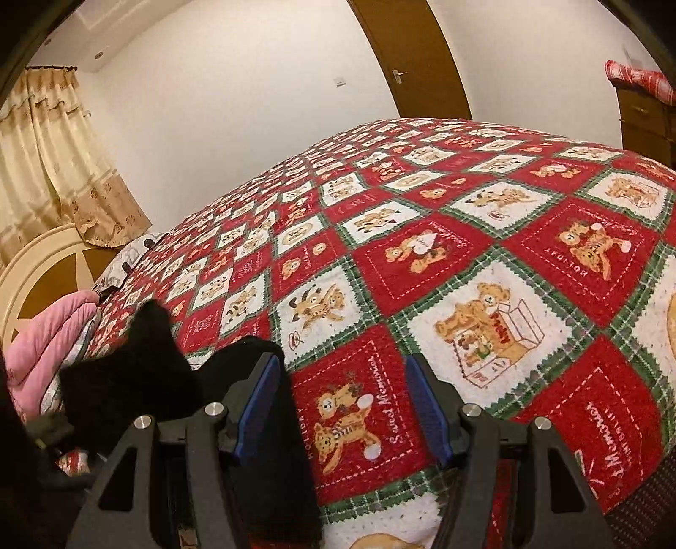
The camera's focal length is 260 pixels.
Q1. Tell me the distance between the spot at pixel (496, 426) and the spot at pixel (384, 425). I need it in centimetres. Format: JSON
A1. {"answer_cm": 7.0}

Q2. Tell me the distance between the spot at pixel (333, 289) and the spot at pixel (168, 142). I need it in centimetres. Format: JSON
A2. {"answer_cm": 251.3}

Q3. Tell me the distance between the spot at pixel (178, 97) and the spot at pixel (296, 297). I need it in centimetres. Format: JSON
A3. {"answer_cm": 253.8}

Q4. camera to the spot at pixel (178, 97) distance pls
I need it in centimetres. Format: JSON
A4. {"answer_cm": 147.4}

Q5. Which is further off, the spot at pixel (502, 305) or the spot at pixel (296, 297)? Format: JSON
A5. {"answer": "spot at pixel (296, 297)"}

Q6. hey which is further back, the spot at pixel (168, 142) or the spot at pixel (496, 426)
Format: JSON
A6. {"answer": "spot at pixel (168, 142)"}

